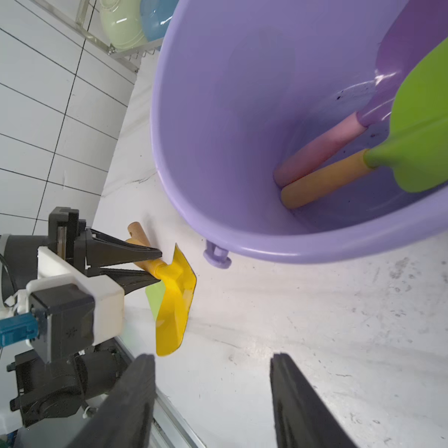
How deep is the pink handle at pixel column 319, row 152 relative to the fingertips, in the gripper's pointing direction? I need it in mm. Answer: 179 millimetres from the fingertips.
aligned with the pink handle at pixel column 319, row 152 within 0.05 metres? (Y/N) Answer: N
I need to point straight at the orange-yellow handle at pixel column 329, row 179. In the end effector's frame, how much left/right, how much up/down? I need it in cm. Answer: It's 9.9 centimetres to the right and 2.3 centimetres up in the gripper's frame.
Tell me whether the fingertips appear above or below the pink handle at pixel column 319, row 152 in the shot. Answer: In the shot, the fingertips are below the pink handle at pixel column 319, row 152.
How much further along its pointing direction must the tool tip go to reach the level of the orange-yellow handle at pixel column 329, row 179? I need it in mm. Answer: 150 millimetres ahead.
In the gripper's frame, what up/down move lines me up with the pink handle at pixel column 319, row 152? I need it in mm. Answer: The TCP, moving up or down in gripper coordinates to center on the pink handle at pixel column 319, row 152, needs to go 38 millimetres up.
